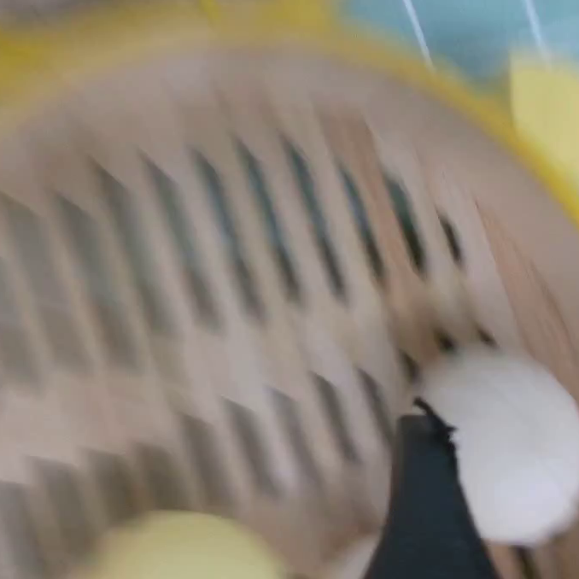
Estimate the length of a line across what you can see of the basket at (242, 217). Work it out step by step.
True size ≈ 14.3 cm
Edge pixels: (251, 13), (251, 526)
Size in pixels = 526 − 13 = 513 px
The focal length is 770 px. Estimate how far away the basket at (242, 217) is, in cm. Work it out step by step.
Depth = focal length × true size / size in pixels = 770 × 14.3 / 513 = 21.5 cm
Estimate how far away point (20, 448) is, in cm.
20.8
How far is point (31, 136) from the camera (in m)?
0.208
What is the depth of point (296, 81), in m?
0.231
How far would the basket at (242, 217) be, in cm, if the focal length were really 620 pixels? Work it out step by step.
Depth = focal length × true size / size in pixels = 620 × 14.3 / 513 = 17.3 cm
